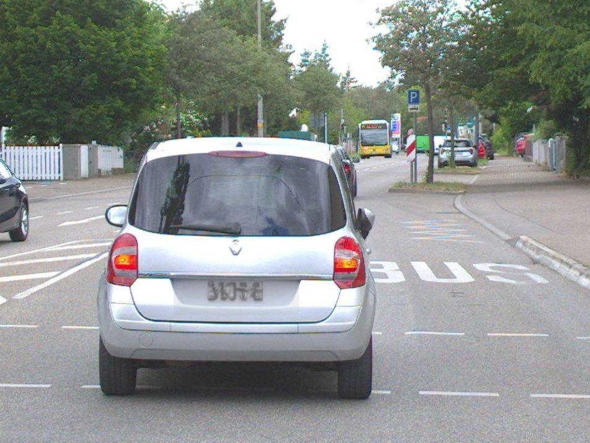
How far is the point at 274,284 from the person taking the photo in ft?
39.0

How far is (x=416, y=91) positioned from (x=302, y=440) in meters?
49.6

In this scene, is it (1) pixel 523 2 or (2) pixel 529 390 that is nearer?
(2) pixel 529 390

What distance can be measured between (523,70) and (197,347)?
47.3m

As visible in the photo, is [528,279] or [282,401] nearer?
[282,401]

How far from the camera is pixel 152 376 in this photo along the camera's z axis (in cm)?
1243

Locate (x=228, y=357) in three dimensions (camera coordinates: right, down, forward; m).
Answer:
(-0.37, 0.75, 11.83)

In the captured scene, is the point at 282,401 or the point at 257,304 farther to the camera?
the point at 282,401

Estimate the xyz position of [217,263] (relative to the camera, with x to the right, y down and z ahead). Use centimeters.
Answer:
(-44, 23, 1187)

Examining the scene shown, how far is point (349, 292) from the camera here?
11.9 metres

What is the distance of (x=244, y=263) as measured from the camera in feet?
38.5

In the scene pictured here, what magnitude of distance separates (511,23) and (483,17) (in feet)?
2.61

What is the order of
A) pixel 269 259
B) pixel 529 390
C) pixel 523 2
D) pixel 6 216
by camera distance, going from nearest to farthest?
pixel 269 259 < pixel 529 390 < pixel 6 216 < pixel 523 2

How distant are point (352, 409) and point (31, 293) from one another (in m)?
8.99

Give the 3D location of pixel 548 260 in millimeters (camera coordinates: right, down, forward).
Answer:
(3423, 515, 28605)

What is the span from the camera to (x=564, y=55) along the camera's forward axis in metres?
56.5

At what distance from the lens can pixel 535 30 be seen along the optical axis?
195 feet

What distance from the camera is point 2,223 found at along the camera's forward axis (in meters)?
31.1

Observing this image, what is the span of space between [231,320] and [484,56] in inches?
1969

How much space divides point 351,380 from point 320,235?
946mm

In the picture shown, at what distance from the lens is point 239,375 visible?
12592 millimetres

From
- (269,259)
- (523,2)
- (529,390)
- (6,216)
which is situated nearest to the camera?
(269,259)

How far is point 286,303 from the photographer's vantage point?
39.0 feet
